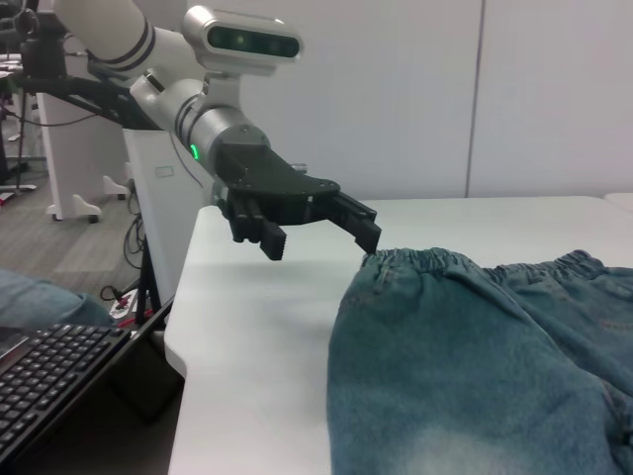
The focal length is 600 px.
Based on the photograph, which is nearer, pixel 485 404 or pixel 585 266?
pixel 485 404

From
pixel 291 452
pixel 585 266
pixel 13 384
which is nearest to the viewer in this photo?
pixel 291 452

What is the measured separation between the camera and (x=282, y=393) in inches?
16.56

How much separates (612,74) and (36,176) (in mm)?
3732

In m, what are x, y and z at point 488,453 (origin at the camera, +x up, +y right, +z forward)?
(-0.126, 0.097, 0.355)

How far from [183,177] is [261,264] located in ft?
3.451

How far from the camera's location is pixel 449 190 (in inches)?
34.98

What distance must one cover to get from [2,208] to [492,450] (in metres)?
3.388

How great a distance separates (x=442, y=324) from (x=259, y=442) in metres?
0.191

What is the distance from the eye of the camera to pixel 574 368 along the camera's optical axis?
40.9cm

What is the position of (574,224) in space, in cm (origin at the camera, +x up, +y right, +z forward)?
(1.9, 31.9, 76.7)

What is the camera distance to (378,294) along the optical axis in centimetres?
51.2

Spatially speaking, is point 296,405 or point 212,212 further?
point 212,212

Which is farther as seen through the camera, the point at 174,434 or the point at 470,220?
the point at 470,220

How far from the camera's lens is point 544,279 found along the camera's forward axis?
21.88 inches

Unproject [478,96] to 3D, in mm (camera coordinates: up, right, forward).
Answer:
(197, 214, 833)

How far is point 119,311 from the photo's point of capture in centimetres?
196.5

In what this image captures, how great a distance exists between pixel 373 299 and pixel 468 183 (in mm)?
438

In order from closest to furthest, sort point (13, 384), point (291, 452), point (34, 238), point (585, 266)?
1. point (291, 452)
2. point (585, 266)
3. point (13, 384)
4. point (34, 238)

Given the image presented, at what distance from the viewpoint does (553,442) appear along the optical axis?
0.355m

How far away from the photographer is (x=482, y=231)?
2.441ft

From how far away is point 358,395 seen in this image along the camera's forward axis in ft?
1.335

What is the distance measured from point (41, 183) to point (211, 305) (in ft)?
11.636
